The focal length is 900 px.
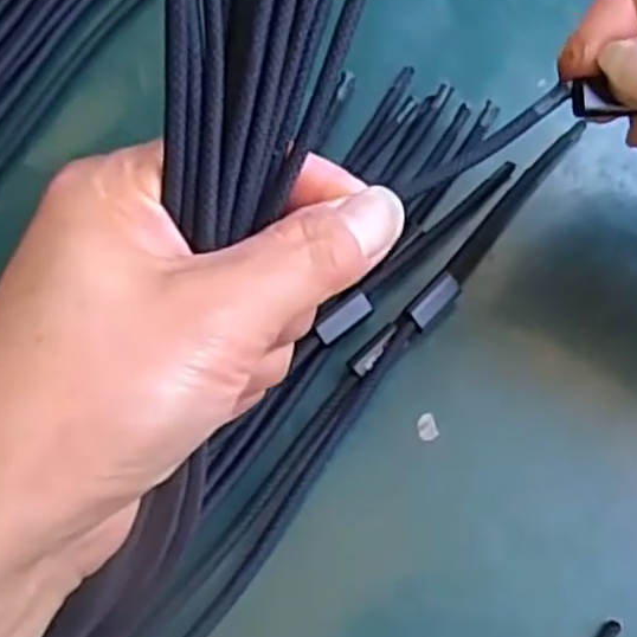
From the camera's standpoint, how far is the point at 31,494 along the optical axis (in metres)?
0.172

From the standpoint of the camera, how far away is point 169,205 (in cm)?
20.4

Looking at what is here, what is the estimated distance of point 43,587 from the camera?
0.192m

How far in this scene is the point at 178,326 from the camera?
0.178m

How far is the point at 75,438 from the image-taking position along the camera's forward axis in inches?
6.86

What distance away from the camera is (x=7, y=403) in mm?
178

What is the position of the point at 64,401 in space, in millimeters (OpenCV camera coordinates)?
(-47, 16, 175)

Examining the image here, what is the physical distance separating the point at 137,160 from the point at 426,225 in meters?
0.112

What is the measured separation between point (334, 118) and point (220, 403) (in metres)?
0.151

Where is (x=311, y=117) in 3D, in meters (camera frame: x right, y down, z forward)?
(-0.001, -0.047, 0.214)

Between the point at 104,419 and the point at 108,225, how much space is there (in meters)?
0.044

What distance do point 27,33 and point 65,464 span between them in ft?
0.678

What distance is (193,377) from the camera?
0.181m

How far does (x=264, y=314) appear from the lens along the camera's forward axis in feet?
0.626

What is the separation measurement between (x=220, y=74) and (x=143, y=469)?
0.285 ft

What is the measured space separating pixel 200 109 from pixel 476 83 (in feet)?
0.451

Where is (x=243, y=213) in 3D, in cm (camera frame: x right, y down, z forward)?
(-1.7, -2.4, 21.1)

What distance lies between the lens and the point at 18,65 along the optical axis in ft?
1.067
